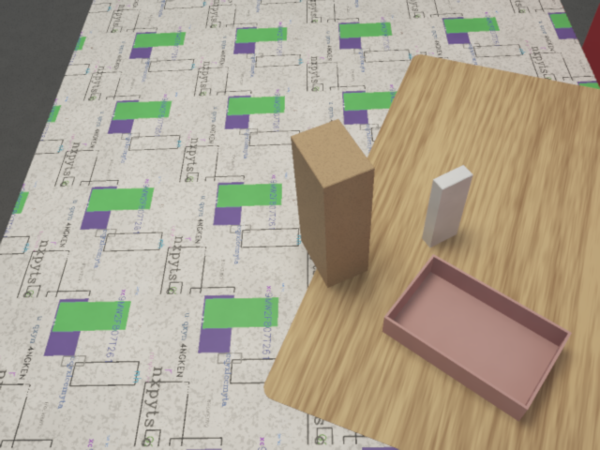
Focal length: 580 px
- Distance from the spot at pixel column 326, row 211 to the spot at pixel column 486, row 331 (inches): 9 in
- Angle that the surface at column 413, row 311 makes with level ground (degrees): 0°
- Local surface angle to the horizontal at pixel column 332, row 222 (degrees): 90°
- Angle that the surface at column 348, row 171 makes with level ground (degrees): 1°
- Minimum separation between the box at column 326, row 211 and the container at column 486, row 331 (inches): 2 in
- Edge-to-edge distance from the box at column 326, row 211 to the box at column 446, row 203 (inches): 3 in
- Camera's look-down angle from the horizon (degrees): 53°
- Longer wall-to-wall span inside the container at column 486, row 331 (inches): 6 in
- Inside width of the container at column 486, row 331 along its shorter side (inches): 4 in
